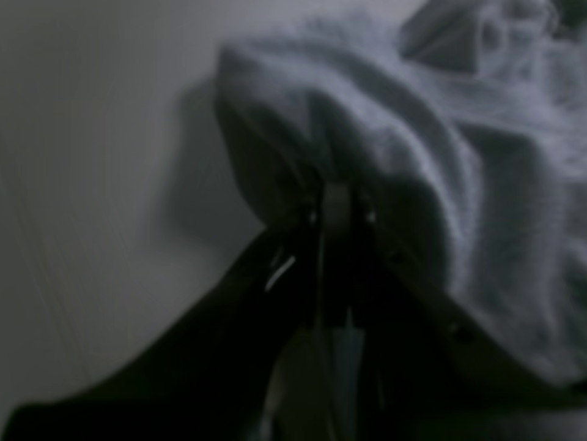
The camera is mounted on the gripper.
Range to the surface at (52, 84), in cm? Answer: 14.7 cm
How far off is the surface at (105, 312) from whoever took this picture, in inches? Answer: 5.2 in
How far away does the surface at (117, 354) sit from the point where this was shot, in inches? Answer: 5.1 in
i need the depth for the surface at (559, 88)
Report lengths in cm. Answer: 16.7 cm
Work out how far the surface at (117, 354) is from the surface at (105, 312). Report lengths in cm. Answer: 1.6 cm
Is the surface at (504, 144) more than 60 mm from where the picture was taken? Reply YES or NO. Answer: YES
